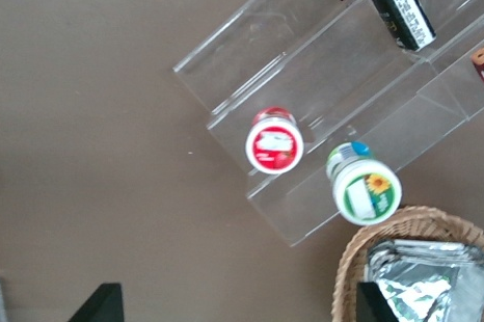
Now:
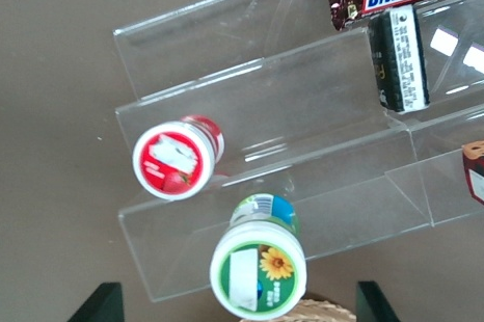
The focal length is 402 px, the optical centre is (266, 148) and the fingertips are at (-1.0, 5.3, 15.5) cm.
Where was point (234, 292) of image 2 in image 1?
[357, 211]
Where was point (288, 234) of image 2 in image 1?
[376, 162]
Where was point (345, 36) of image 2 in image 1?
[353, 7]
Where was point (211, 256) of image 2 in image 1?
[333, 196]
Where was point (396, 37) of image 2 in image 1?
out of view
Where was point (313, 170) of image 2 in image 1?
[370, 114]
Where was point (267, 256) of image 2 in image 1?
[370, 180]
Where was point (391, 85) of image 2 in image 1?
[403, 33]
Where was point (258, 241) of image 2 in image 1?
[361, 174]
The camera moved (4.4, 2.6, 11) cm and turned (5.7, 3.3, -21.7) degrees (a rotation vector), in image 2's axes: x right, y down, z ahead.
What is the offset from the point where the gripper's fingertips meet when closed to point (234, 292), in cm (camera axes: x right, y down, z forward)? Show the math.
Same point in image 1: (357, 211)
Lens distortion: small
Corrected for the turn = (357, 211) rotated by (-5.7, -3.3, 21.7) degrees = (298, 277)
Shift in x = 298 - 234 = 64 px
Pixels from centre = 298 - 266 = 32 px
Depth = (focal length * move right - pixels from centre * move ahead) / shift = (402 * 4.4 - 32 * 11) / 64 = (1768.8 - 352) / 64 = 1416.8 / 64 = 22.1 cm
Right of the camera = (x - centre x) * depth / focal length = (234 - 266) * 22.1 / 402 = -1.8 cm
Down from the camera = (y - centre y) * depth / focal length = (292 - 148) * 22.1 / 402 = 7.9 cm
From the fingertips = (right, down, depth) - fingertips = (-1.8, 7.9, 22.1) - (-1.0, 5.3, 15.5) = (-0.8, 2.6, 6.6) cm
Between the fingers? no
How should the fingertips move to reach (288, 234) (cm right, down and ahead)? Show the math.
Same point in image 1: (376, 162)
Lens distortion: small
Corrected for the turn = (376, 162) rotated by (-5.7, -3.3, 21.7) degrees = (333, 236)
Shift in x = 333 - 288 = 45 px
Pixels from centre = 333 - 266 = 67 px
Depth = (focal length * move right - pixels from centre * move ahead) / shift = (402 * 4.4 - 67 * 11) / 45 = (1768.8 - 737) / 45 = 1031.8 / 45 = 22.9 cm
Right of the camera = (x - centre x) * depth / focal length = (288 - 266) * 22.9 / 402 = 1.3 cm
Down from the camera = (y - centre y) * depth / focal length = (234 - 148) * 22.9 / 402 = 4.9 cm
From the fingertips = (right, down, depth) - fingertips = (1.3, 4.9, 22.9) - (-1.0, 5.3, 15.5) = (2.3, -0.4, 7.4) cm
Between the fingers? no
